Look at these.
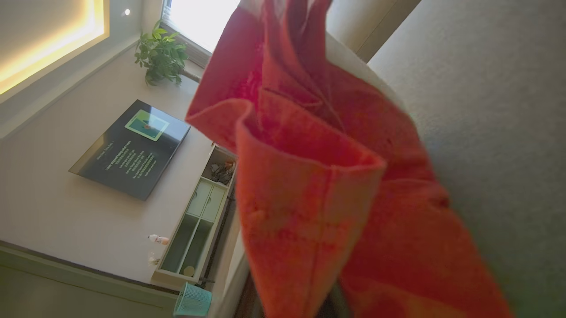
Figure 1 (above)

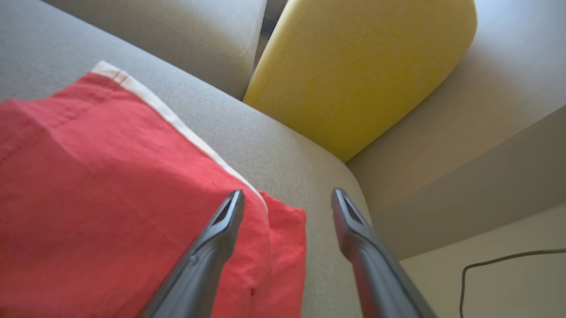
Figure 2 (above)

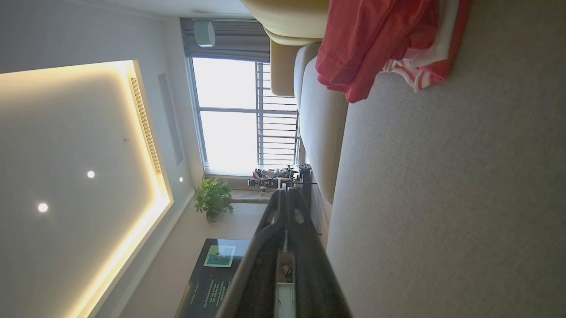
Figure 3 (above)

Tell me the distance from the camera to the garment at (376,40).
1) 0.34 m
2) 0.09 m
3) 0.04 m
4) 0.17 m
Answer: 4)
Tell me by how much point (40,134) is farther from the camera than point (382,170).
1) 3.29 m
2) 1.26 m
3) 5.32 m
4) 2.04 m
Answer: 2)
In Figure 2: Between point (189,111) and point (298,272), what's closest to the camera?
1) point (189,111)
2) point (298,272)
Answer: 2)
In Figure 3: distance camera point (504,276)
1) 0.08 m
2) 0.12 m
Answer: 2)
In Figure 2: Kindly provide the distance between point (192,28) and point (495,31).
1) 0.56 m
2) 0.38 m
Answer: 1)
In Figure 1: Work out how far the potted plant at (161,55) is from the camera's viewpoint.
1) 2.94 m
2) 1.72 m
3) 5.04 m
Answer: 1)
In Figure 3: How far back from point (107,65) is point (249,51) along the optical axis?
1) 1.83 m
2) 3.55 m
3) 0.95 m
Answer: 3)
